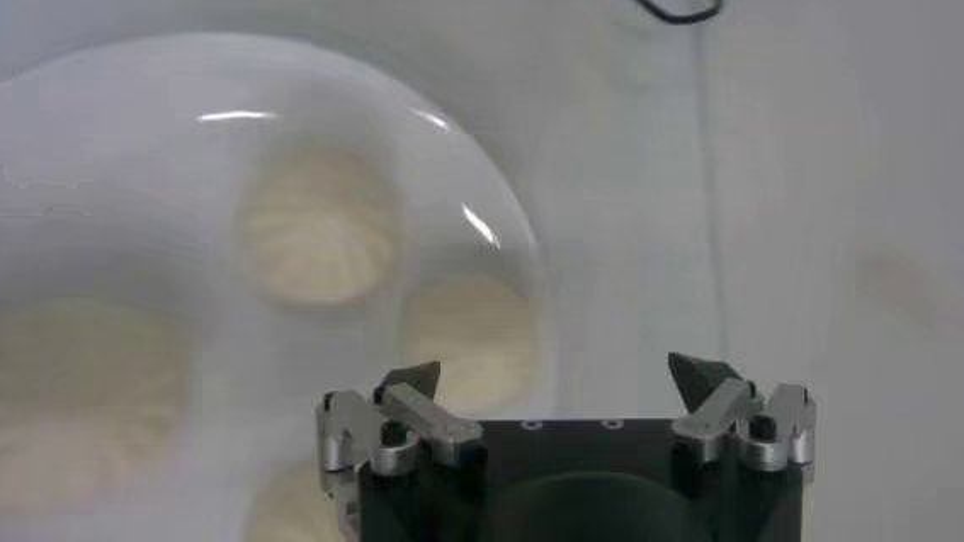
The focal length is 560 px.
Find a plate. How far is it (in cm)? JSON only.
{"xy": [133, 129], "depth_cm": 25.3}
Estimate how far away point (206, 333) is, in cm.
26.7
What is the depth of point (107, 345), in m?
0.24
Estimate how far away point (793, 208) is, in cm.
46.2
